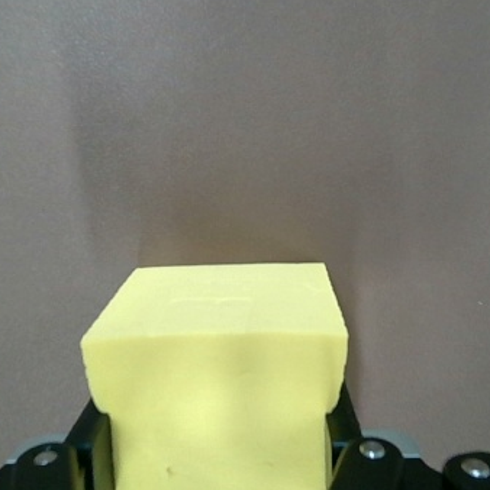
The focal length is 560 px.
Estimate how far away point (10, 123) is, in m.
0.179
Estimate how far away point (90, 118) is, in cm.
18.0
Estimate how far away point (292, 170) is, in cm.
18.4
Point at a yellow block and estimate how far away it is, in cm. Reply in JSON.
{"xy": [216, 363], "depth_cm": 12.7}
